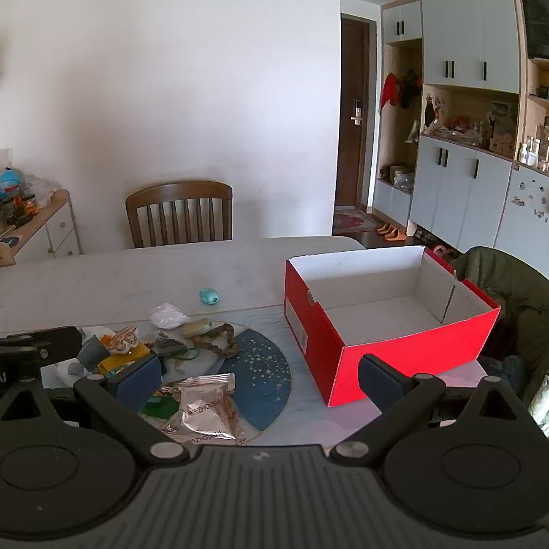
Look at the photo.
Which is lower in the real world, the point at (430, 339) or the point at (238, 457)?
the point at (430, 339)
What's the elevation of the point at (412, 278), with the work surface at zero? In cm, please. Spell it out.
four centimetres
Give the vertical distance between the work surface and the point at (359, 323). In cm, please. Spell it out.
zero centimetres
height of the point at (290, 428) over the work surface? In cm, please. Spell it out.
zero centimetres
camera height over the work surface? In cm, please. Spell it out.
thirty-four centimetres
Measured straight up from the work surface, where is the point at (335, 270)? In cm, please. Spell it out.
eight centimetres
